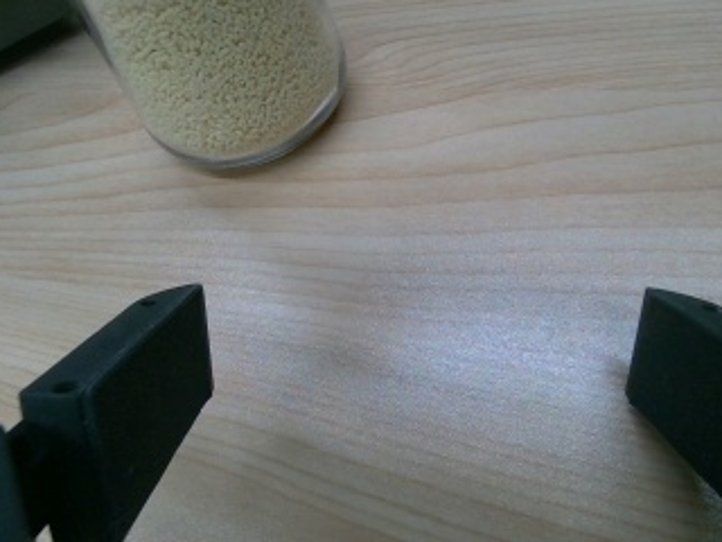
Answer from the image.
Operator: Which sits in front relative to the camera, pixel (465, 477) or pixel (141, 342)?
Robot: pixel (141, 342)
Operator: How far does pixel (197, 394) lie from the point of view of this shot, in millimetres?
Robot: approximately 85mm
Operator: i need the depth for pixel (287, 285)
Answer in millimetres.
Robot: approximately 135mm
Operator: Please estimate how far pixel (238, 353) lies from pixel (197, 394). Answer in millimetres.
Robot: approximately 42mm
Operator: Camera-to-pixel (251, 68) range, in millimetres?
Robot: approximately 133mm
